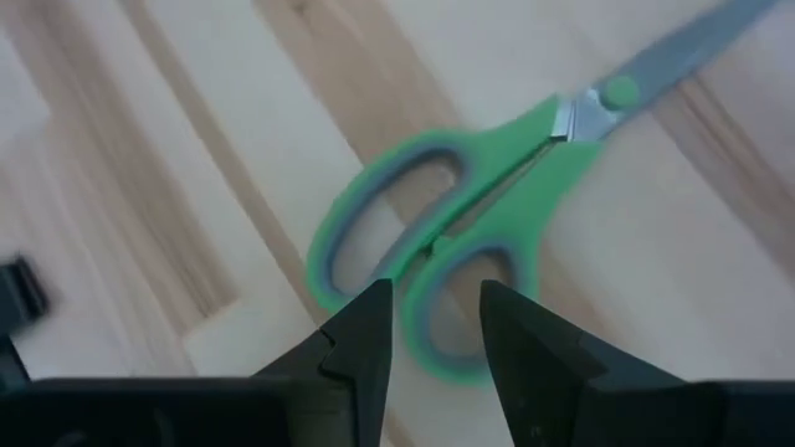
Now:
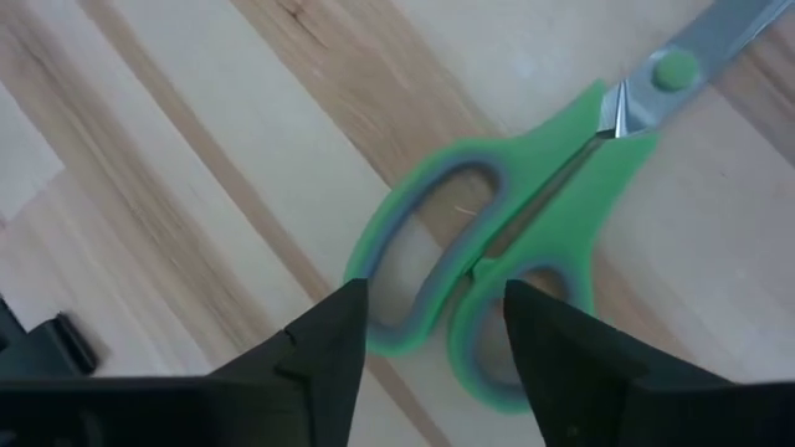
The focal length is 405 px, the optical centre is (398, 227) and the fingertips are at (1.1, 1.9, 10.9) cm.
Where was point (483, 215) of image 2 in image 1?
[445, 197]
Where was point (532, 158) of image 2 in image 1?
[494, 150]
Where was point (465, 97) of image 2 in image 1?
[440, 94]
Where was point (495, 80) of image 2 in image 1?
[468, 82]
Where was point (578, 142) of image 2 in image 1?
[534, 142]
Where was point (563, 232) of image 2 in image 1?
[515, 220]
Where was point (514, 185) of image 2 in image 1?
[476, 173]
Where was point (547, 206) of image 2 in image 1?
[503, 195]
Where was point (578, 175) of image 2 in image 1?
[532, 170]
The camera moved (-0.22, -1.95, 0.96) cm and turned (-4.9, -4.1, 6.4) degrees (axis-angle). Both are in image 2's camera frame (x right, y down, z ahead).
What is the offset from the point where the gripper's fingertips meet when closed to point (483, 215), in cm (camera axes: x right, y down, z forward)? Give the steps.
Same point in image 1: (445, 197)
Lens distortion: small
Corrected for the turn = (445, 197) rotated by (4.9, 4.1, -6.4) degrees = (470, 155)
Disparity in y = 155 - 215 = -60 px
Pixels from centre = 155 - 227 = -72 px
Depth = (focal length * move down - pixels from centre * move ahead) / disparity = (405 * (-1.95) - (-72) * 0.96) / (-60) = (-789.75 - (-69.12)) / (-60) = -720.63 / (-60) = 12.0 cm
Right of the camera = (x - centre x) * depth / focal length = (483 - 398) * 12.0 / 405 = 2.5 cm
Down from the camera = (y - centre y) * depth / focal length = (215 - 227) * 12.0 / 405 = -0.4 cm
From the fingertips = (right, down, depth) - fingertips = (2.5, -0.4, 12.0) - (1.1, 1.9, 10.9) = (1.4, -2.3, 1.1) cm
Would closing now pinch that exact spot? no
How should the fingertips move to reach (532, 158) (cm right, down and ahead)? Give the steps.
Same point in image 1: (494, 150)
Lens distortion: small
Corrected for the turn = (494, 150) rotated by (4.9, 4.1, -6.4) degrees = (516, 99)
Disparity in y = 99 - 158 = -59 px
Pixels from centre = 99 - 227 = -128 px
Depth = (focal length * move down - pixels from centre * move ahead) / disparity = (405 * (-1.95) - (-128) * 0.96) / (-59) = (-789.75 - (-122.88)) / (-59) = -666.87 / (-59) = 11.3 cm
Right of the camera = (x - centre x) * depth / focal length = (532 - 398) * 11.3 / 405 = 3.7 cm
Down from the camera = (y - centre y) * depth / focal length = (158 - 227) * 11.3 / 405 = -1.9 cm
From the fingertips = (right, down, depth) - fingertips = (3.7, -1.9, 11.3) - (1.1, 1.9, 10.9) = (2.6, -3.8, 0.4) cm
Would closing now pinch that exact spot? no
